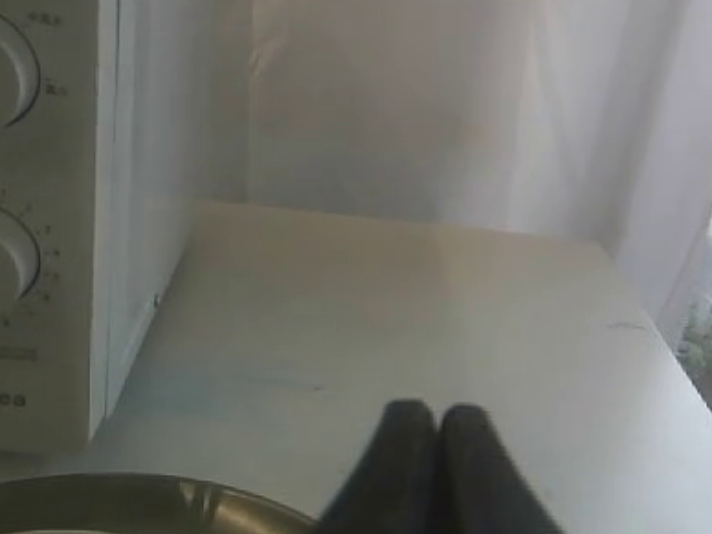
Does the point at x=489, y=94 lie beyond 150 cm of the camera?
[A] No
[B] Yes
A

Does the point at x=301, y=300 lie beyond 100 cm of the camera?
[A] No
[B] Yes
A

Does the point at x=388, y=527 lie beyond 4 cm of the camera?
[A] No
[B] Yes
B

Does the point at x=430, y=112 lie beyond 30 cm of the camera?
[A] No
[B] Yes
B

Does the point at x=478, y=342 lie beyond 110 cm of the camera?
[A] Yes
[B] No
B

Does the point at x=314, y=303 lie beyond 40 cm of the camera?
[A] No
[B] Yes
B

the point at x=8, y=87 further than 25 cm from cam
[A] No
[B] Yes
B

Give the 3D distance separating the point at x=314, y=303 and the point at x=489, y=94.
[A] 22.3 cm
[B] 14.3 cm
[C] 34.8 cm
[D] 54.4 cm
A

